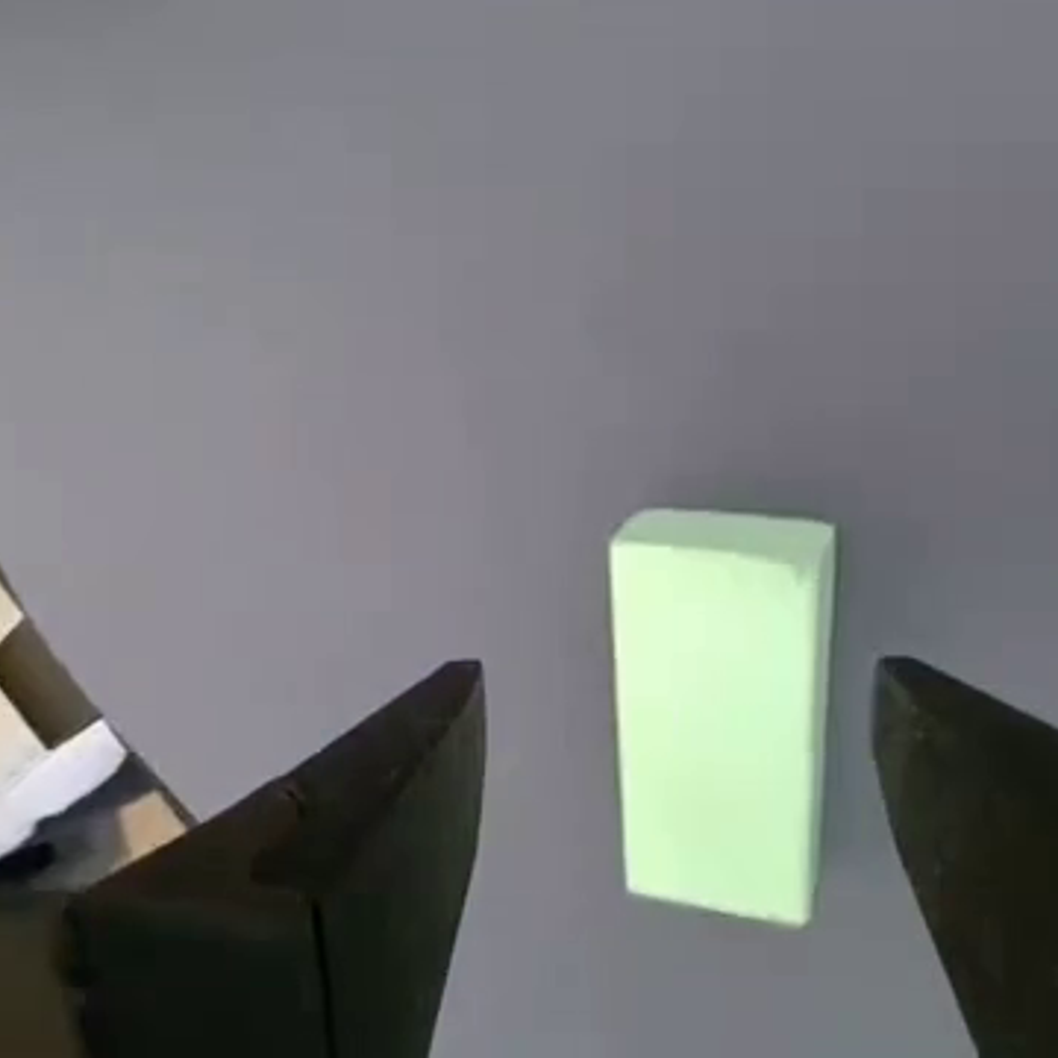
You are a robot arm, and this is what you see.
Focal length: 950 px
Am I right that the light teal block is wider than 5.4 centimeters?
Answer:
No.
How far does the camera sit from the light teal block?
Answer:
~12.6 centimeters.
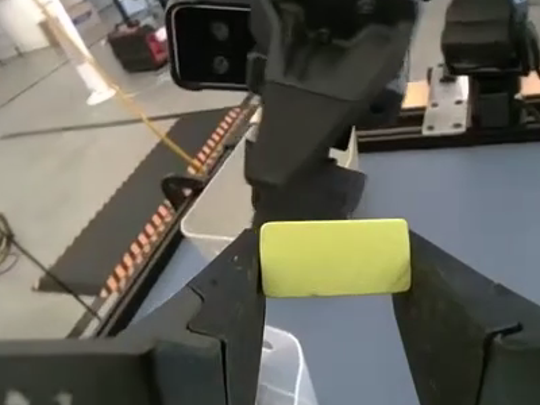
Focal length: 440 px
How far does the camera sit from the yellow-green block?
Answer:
~9.1 centimeters.
